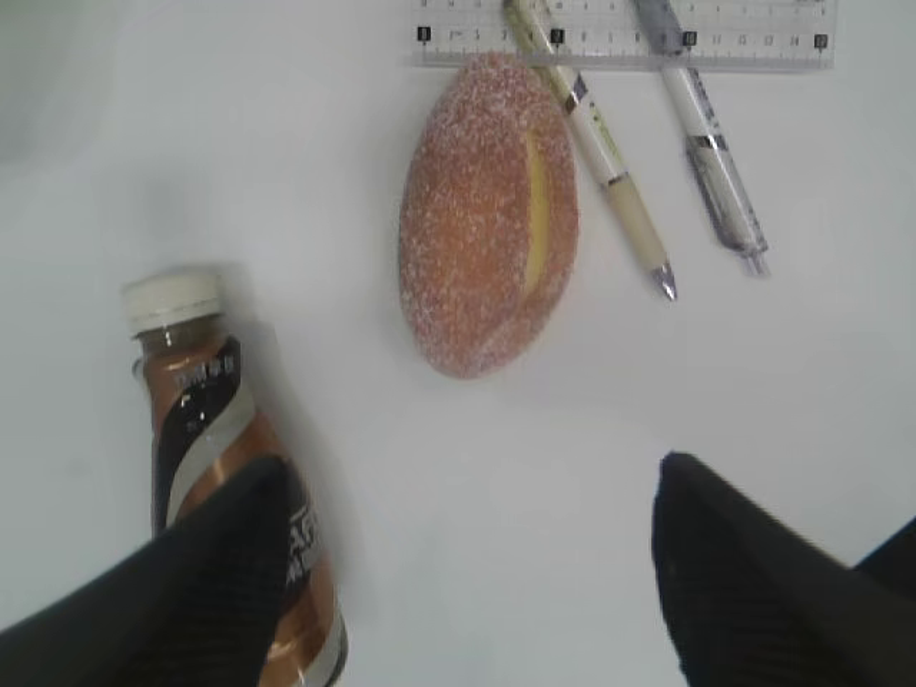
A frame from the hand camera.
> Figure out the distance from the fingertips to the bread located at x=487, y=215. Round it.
0.12 m
